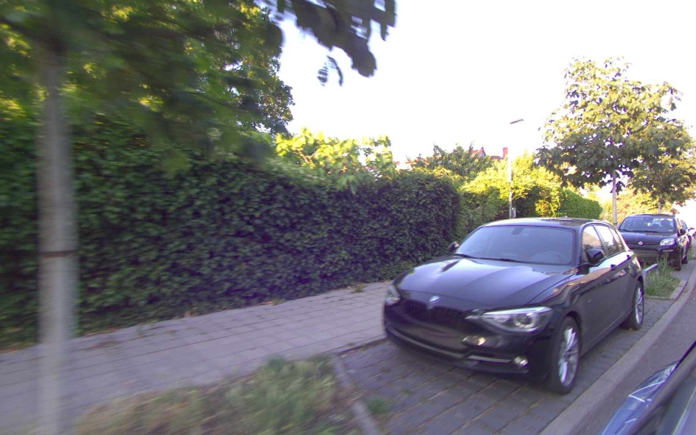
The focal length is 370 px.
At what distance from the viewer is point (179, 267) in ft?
17.8

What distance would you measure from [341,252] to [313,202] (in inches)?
48.4

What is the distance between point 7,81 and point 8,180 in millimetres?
2350

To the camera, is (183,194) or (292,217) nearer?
(183,194)

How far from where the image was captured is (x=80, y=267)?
181 inches

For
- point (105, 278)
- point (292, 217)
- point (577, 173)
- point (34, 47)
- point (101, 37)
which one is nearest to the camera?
point (101, 37)

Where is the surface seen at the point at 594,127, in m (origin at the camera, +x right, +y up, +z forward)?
(5.50, 1.94, 8.44)

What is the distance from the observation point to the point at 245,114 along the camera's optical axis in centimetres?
263

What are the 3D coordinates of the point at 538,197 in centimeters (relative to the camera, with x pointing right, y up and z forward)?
(745, 74, 1482)

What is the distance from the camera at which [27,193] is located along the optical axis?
4.15 meters

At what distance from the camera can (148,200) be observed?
4.93 metres

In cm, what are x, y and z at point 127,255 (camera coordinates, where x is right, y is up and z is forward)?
(-295, -49, 495)

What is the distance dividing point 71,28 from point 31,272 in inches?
172

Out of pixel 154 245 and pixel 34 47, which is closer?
pixel 34 47

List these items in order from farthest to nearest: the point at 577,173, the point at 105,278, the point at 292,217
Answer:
the point at 577,173 → the point at 292,217 → the point at 105,278

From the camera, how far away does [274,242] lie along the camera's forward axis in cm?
652

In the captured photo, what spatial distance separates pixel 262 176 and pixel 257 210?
22.1 inches

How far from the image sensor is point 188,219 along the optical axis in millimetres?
5395

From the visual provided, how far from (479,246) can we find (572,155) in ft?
18.9

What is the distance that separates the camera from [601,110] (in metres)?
8.70

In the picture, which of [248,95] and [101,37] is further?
[248,95]

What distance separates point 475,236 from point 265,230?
3.32 meters

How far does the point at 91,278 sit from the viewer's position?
4.78m
